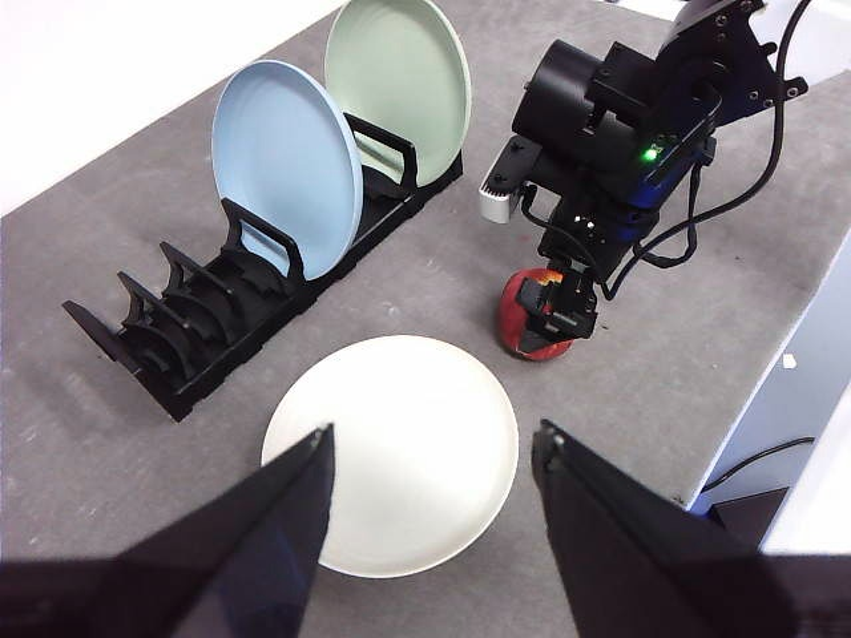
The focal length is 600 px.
Question: how much do we shift the wrist sideways to center the fingers on the apple
Answer in inches. Use signs: + is right.
Answer: 2.5

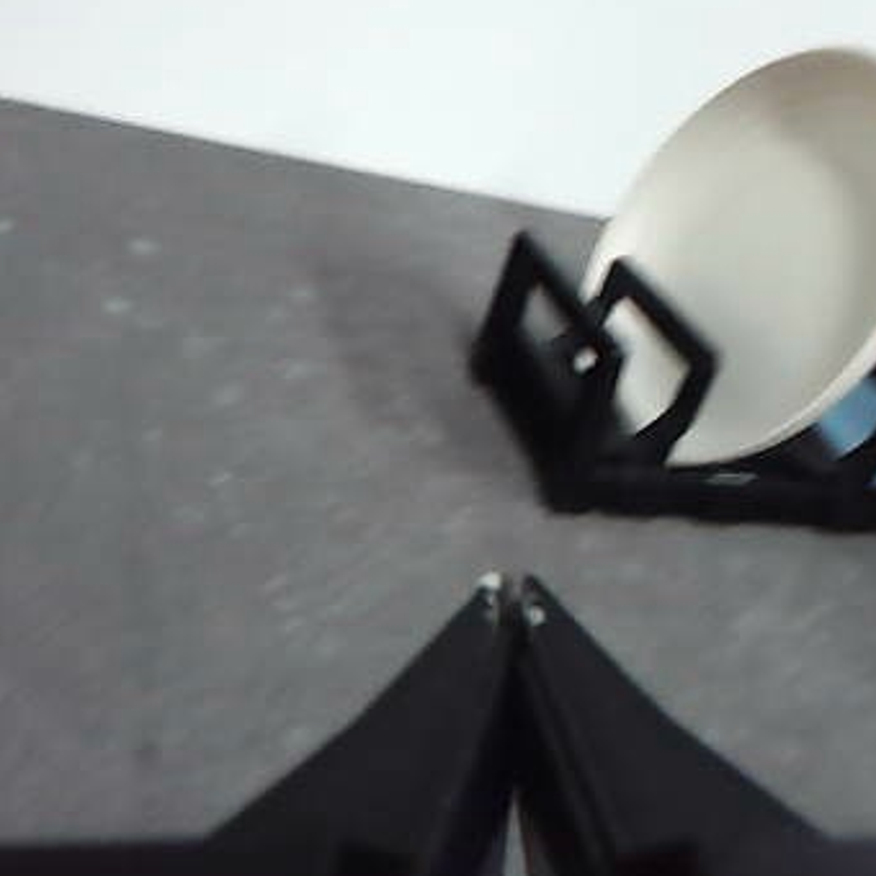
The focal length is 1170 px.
Question: how much do we shift the wrist sideways to center the fingers on the rack at (552, 385)
Answer in inches. Count right as positive.
Answer: 0.7

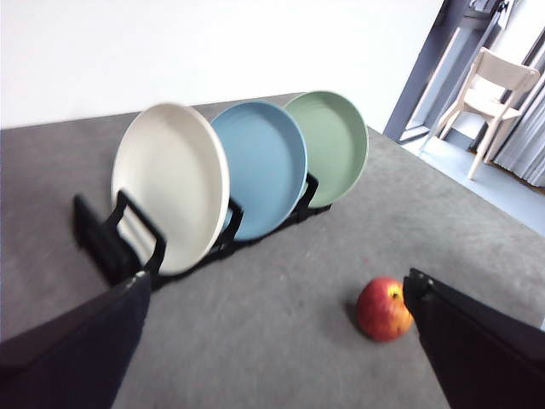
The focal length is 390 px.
Question: how much do we shift the wrist sideways to center the fingers on the apple
Answer in inches. Positive means right.
Answer: 5.1

